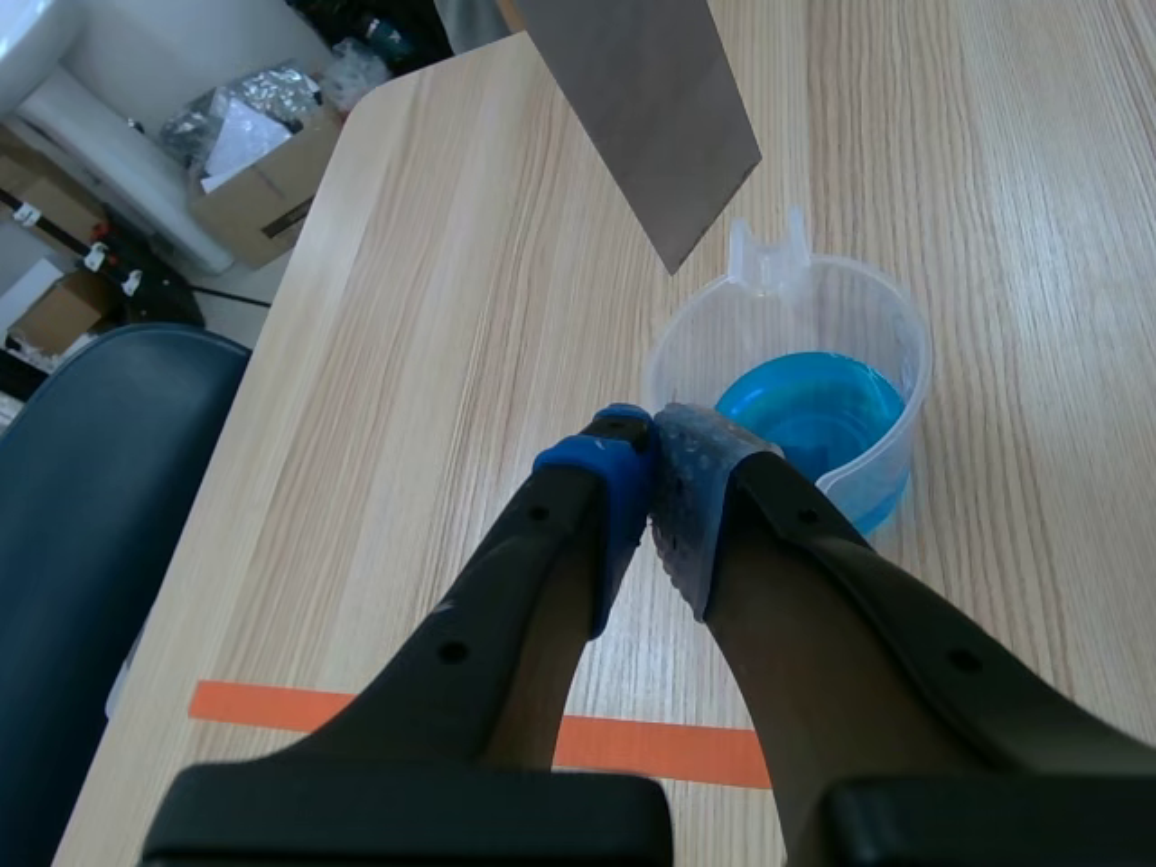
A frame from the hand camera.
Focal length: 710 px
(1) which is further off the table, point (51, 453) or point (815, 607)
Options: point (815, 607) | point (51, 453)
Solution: point (815, 607)
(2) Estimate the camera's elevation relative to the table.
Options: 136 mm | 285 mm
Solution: 285 mm
